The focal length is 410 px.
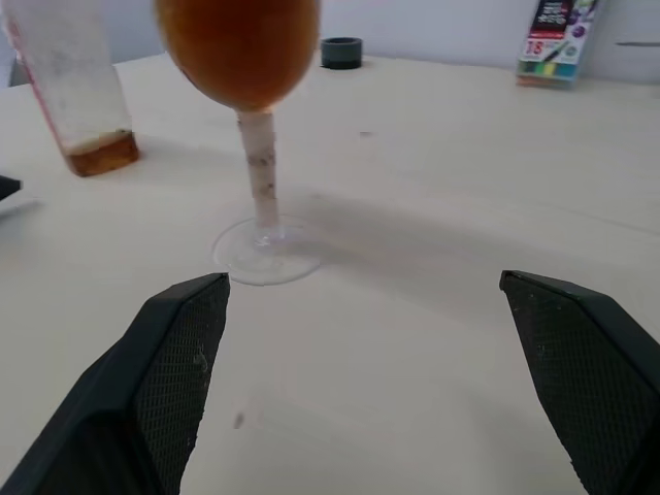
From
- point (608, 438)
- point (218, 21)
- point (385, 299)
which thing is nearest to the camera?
point (608, 438)

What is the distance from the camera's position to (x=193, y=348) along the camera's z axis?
77 mm

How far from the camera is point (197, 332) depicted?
0.262 feet

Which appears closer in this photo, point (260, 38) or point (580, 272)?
point (260, 38)

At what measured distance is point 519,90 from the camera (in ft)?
1.687

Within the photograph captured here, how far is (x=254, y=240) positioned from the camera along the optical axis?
9.96 inches

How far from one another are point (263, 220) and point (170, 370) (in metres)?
0.180

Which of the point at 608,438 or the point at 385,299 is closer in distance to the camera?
the point at 608,438

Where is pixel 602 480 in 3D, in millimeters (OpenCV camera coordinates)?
(45, 38, 65)

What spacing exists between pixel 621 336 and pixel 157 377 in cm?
7.5

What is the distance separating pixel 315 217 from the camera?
27.3cm

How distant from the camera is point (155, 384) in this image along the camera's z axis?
62 mm

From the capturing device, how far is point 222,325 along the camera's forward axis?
0.097 m

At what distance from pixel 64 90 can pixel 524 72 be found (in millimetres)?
507

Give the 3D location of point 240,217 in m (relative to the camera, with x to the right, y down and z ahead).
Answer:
(-0.058, -0.020, 0.278)

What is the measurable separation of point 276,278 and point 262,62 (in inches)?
4.28

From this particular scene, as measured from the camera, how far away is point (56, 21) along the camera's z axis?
0.278 metres

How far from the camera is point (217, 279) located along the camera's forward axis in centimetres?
9.5

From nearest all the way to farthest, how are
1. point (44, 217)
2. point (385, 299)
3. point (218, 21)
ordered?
point (218, 21)
point (385, 299)
point (44, 217)

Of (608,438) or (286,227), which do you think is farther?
(286,227)

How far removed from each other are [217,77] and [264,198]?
75mm

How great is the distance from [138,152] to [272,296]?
0.249 m

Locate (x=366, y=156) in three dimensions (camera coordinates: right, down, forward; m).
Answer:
(0.036, -0.078, 0.352)
